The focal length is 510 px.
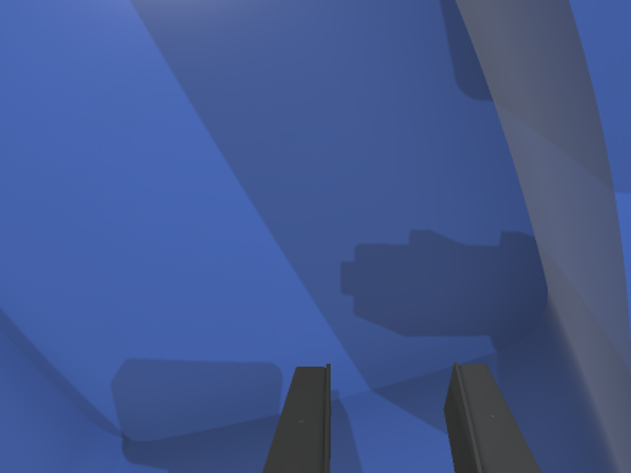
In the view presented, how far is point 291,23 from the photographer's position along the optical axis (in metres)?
0.126

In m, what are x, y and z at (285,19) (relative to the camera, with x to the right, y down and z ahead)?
(-0.008, -0.057, 0.125)

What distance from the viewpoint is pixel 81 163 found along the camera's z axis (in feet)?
0.500

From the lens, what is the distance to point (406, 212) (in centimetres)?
15.4

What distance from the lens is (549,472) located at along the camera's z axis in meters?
0.131

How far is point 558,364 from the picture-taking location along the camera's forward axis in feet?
0.502

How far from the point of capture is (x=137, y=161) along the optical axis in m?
0.151

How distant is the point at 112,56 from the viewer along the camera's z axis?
133 mm

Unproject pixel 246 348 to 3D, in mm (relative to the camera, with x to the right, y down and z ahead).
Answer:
(-27, 43, 191)

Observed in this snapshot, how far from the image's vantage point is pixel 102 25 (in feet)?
0.420
